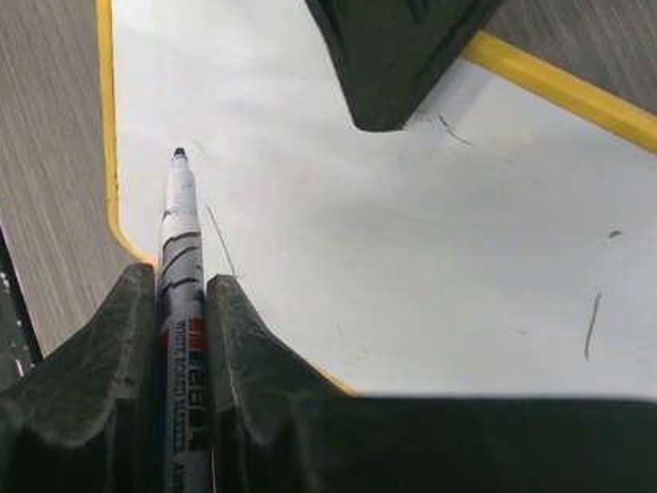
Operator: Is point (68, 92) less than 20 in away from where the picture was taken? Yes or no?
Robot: yes
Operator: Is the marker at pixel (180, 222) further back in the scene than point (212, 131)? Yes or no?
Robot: no
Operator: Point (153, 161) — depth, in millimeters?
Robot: about 262 mm
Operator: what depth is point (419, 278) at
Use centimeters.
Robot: about 22.0 cm
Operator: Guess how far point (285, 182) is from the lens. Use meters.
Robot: about 0.231 m
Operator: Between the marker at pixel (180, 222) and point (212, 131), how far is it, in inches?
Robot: about 3.3 in
